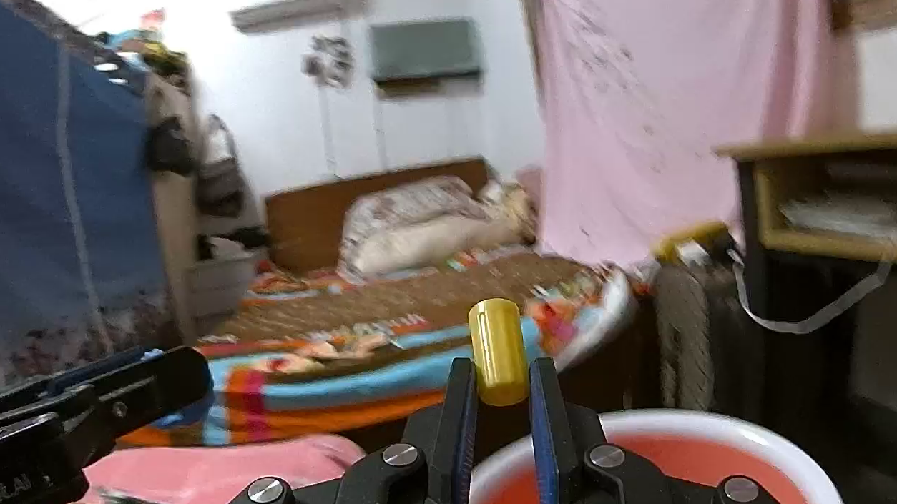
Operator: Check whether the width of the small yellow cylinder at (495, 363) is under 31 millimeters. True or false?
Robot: True
